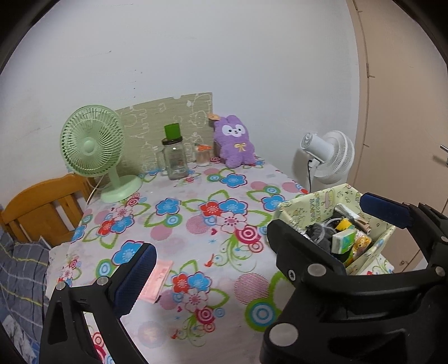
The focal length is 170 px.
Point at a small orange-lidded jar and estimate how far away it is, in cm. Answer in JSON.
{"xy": [203, 155], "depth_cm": 64.6}
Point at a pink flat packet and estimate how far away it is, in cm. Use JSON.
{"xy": [157, 280], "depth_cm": 25.8}
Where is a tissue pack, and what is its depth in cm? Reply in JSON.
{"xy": [343, 242], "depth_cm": 21.2}
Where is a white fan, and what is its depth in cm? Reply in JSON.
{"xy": [329, 157], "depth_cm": 72.3}
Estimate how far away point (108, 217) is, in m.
0.424
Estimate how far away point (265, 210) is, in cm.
41.5
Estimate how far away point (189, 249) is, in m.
0.329
